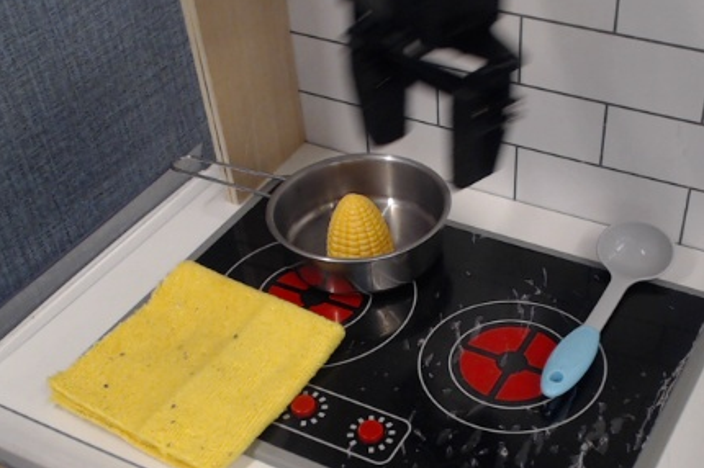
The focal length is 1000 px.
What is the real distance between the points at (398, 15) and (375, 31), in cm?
3.1
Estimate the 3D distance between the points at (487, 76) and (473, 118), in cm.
1.8
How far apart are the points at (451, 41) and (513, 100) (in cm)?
3.5
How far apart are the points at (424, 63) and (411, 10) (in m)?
0.029
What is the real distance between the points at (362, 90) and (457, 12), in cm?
6.4
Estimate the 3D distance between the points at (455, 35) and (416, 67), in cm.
2.9
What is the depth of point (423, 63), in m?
0.440
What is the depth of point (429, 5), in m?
0.407
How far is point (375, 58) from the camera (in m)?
0.453
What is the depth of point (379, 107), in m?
0.469
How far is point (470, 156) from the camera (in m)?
0.431
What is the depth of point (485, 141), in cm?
44.4
